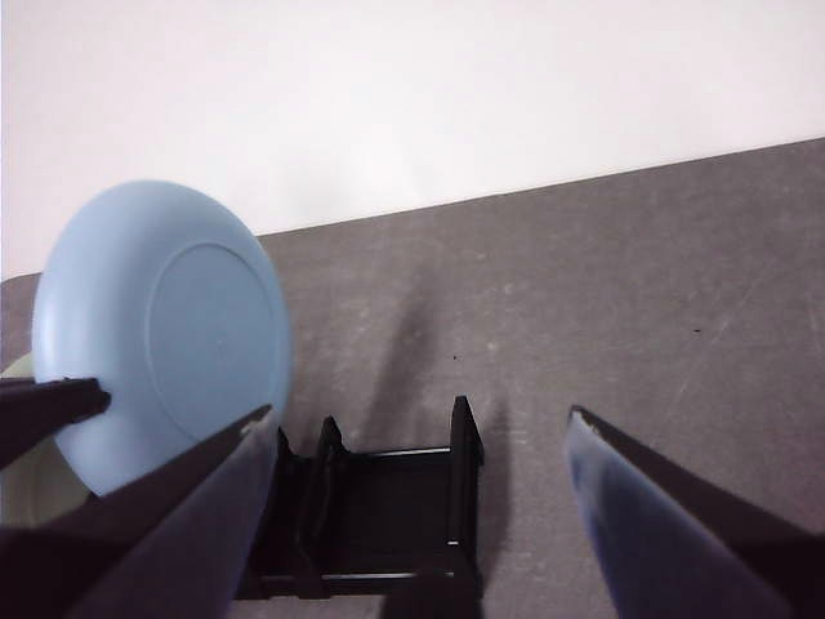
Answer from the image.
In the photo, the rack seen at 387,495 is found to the left of the gripper.
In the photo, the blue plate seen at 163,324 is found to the left of the gripper.
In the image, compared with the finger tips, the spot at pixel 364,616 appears lower.
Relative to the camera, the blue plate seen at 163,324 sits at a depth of 12 inches.
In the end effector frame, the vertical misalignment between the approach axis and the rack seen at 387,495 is 10 inches down.
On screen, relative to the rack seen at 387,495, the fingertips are higher.
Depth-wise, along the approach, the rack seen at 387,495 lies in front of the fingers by 11 inches.
